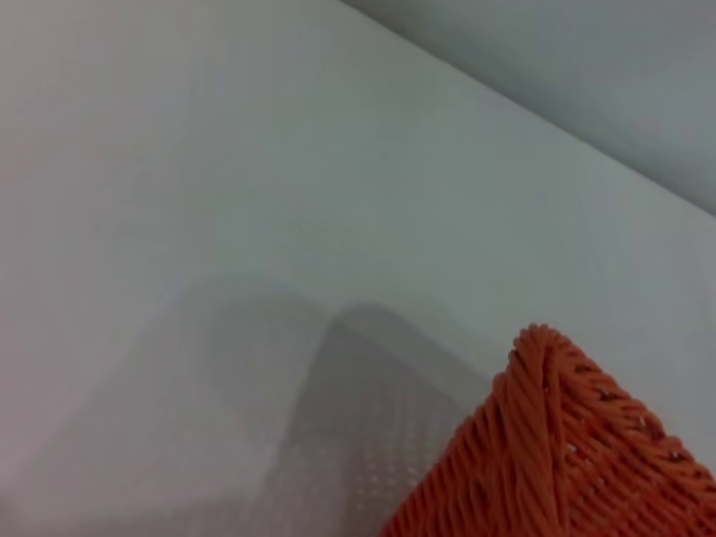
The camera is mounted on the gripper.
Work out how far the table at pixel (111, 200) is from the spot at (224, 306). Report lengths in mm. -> 54 mm
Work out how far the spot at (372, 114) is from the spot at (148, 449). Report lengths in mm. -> 198 mm
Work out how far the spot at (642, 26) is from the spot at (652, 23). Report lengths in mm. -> 5 mm
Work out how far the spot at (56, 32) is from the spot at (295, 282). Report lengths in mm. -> 126 mm
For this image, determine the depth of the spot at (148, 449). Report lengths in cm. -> 27.0 cm
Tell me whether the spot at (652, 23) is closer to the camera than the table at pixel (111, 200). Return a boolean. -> false
